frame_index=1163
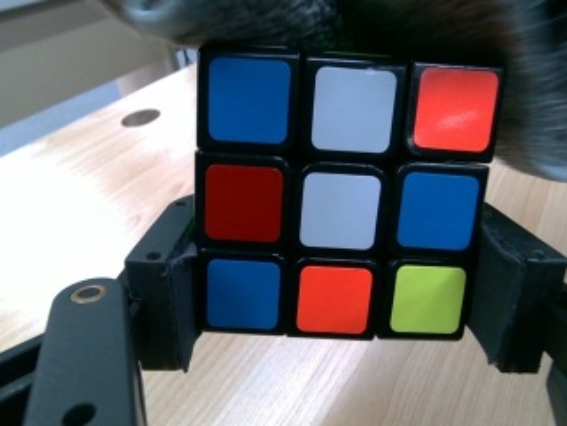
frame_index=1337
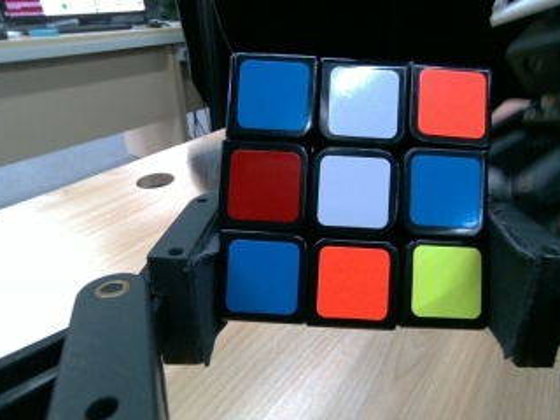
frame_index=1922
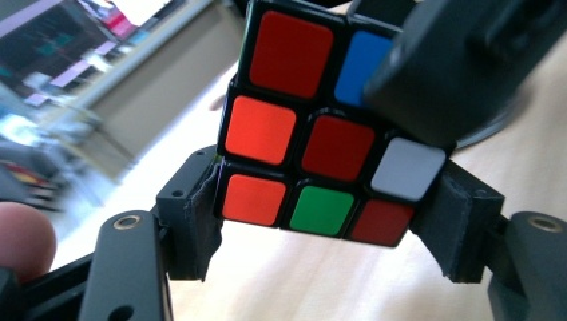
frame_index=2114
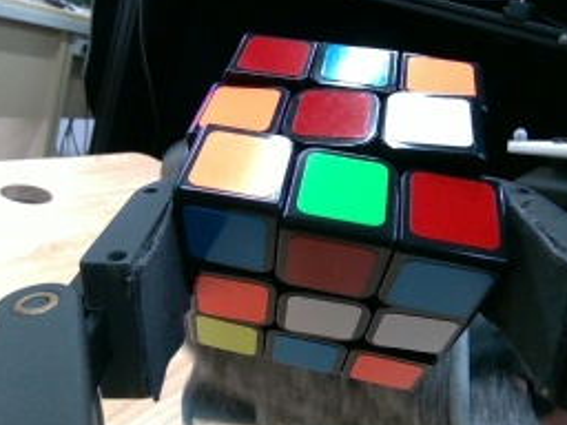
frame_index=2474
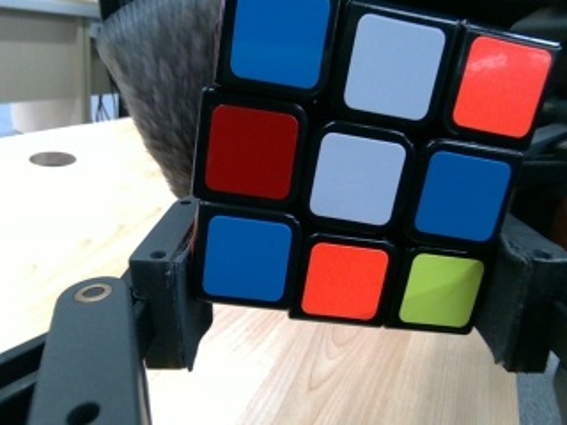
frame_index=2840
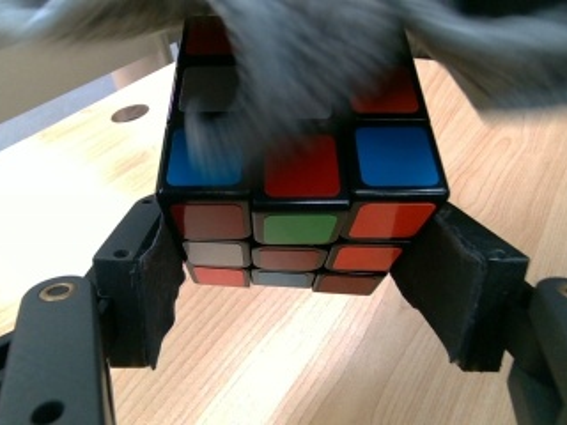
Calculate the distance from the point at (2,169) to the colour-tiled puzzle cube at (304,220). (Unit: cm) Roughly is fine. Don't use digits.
forty-four centimetres
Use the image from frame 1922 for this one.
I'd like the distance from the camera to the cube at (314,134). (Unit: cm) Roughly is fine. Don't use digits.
nine centimetres
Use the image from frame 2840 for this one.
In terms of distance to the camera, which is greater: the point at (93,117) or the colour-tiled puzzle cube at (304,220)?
the point at (93,117)
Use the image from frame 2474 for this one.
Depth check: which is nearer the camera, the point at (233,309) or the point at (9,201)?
the point at (233,309)
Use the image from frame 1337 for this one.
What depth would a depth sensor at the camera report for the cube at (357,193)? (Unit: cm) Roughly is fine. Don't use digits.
eight centimetres
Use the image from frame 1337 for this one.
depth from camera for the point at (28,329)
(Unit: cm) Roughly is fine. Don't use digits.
twenty-nine centimetres
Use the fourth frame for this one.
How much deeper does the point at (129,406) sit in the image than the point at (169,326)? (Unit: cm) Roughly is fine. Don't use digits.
nineteen centimetres
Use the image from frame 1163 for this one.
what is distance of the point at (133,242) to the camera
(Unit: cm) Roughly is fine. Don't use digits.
twenty-nine centimetres
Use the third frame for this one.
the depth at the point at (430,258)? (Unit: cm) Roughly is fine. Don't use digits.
sixteen centimetres
